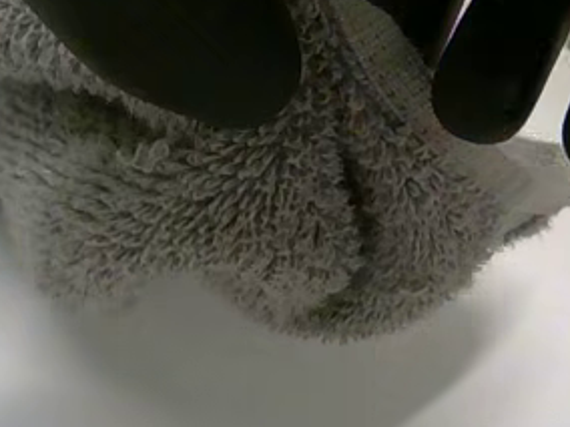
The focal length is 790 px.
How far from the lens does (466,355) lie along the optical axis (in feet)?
0.92

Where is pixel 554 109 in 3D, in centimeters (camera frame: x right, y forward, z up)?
(18.8, 53.2, 7.2)

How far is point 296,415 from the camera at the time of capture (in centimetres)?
22.6

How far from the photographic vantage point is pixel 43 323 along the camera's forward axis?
0.21 meters

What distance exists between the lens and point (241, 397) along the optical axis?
221mm

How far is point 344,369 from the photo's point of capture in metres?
0.25

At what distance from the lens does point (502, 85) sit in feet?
0.39

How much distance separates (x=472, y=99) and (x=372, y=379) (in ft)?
0.48

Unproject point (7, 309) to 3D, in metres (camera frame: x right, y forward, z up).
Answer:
(-0.069, 0.209, -0.024)

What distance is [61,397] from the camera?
197mm

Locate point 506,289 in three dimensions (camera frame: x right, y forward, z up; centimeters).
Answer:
(9.3, 32.5, -3.2)

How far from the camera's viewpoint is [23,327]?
0.21 metres

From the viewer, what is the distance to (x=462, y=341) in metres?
0.29
